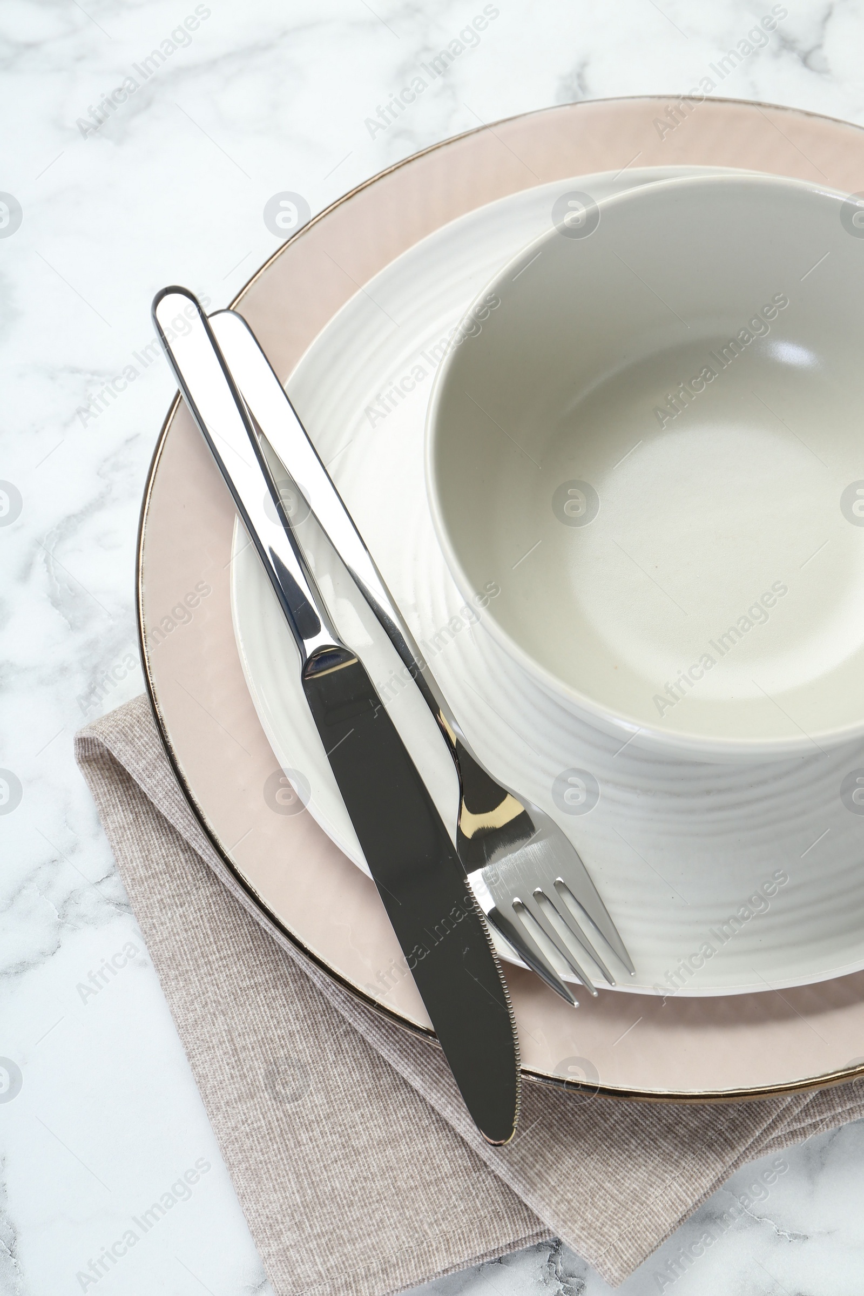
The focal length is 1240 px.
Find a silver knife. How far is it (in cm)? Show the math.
Location: (367, 761)
Opposite edges: (166, 288), (509, 1137)
Span in pixels = sqrt((509 - 166)^2 + (1137 - 288)^2) = 916 px
Physical span ≈ 22.2 cm
Depth = focal length * physical span / span in pixels = 1240 * 22.2 / 916 = 30.1 cm
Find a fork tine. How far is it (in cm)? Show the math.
Location: (554, 938)
Opposite edges: (517, 897), (596, 997)
Span in pixels = sqrt((596 - 517)^2 + (997 - 897)^2) = 127 px
Physical span ≈ 3.0 cm
Depth = focal length * physical span / span in pixels = 1240 * 3.0 / 127 = 29.3 cm
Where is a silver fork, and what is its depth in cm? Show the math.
Location: (490, 814)
Opposite edges: (220, 311), (593, 990)
Span in pixels = sqrt((593 - 220)^2 + (990 - 311)^2) = 775 px
Physical span ≈ 18.8 cm
Depth = focal length * physical span / span in pixels = 1240 * 18.8 / 775 = 30.1 cm
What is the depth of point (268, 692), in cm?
31.1
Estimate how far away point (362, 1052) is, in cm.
35.4
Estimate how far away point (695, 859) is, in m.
0.30
